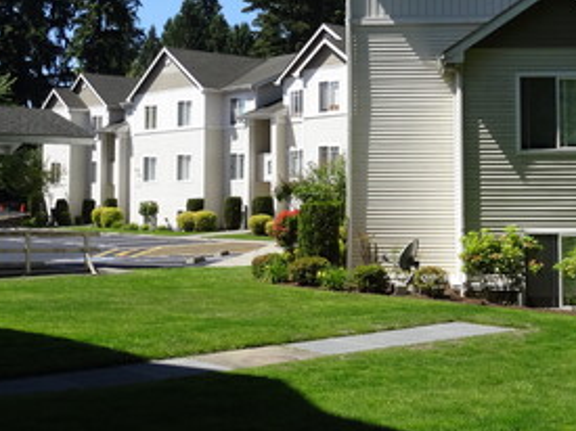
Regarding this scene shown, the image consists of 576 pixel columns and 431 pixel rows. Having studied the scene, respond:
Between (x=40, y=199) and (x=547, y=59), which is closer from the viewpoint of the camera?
(x=547, y=59)

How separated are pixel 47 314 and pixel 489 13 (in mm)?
11181

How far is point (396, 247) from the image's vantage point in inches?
788

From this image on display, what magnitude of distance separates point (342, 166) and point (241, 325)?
58.0 feet

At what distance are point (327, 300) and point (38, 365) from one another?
7656 mm

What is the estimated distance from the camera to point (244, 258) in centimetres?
2854

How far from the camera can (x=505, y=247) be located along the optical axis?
17.5 metres

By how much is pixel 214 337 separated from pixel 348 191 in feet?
28.4

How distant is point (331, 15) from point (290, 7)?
3.27 m

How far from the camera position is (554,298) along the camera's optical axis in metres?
18.2

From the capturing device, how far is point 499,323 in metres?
14.5

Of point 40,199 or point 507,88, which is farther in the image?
point 40,199

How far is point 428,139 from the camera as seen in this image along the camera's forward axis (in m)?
20.1

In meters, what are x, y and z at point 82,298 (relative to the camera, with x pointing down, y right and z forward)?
(1.36, -3.42, 16.78)

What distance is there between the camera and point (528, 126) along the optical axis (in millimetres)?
18293

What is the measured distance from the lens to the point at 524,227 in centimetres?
1817

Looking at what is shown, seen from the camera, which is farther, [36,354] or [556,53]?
[556,53]

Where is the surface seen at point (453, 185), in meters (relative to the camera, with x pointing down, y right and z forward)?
(-0.62, 3.39, 19.86)

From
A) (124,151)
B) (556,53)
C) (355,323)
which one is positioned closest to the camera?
(355,323)

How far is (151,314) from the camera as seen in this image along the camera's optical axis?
1410 cm

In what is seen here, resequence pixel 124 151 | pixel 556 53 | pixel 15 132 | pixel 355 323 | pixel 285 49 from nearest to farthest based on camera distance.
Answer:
pixel 355 323
pixel 556 53
pixel 15 132
pixel 124 151
pixel 285 49

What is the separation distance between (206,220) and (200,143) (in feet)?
14.4

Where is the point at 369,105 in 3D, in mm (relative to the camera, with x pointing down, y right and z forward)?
(-2291, 1703, 20184)
